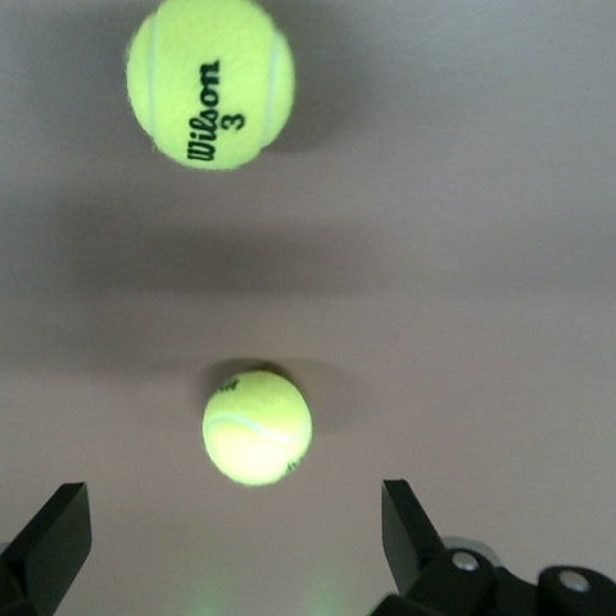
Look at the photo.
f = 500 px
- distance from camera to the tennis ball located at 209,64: 18.3 centimetres
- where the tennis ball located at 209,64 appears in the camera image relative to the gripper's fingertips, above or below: above
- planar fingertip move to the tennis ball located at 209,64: 1.1 centimetres to the left, 14.7 centimetres up
